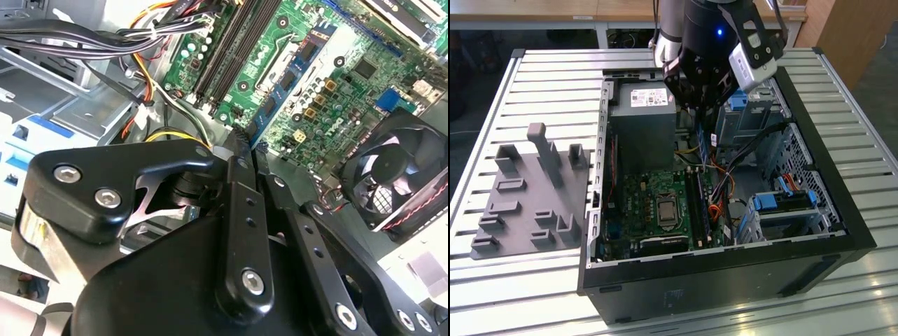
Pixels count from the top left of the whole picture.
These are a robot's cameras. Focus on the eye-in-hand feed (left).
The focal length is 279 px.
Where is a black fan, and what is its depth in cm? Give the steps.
Location: (399, 169)
Endpoints: (351, 200), (432, 128)
Span in the image = √((432 - 351)² + (200 - 128)²) = 108 px
Actual span ≈ 9.2 cm
Distance from the camera = focal length · actual span / span in the image = 279 · 9.2 / 108 = 23.8 cm
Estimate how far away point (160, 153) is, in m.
0.100
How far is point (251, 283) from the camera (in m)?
0.063
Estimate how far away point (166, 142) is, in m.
0.108
